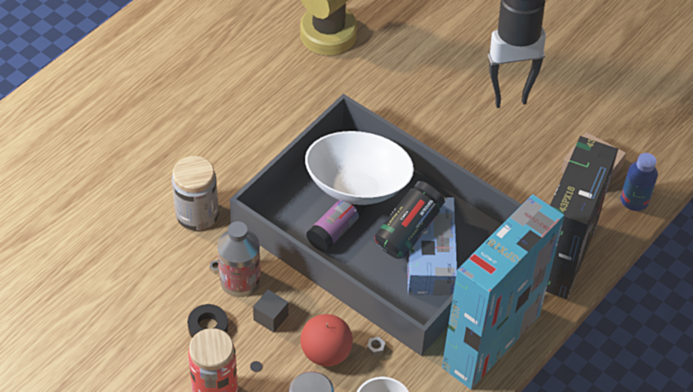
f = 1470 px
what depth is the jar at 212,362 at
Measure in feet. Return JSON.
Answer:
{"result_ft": 7.1}
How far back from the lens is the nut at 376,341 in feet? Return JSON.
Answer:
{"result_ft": 7.7}
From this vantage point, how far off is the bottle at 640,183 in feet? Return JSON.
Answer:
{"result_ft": 8.1}
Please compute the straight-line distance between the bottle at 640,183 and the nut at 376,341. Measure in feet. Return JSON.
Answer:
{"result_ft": 1.7}
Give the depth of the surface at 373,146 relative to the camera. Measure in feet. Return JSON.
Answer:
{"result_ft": 8.3}
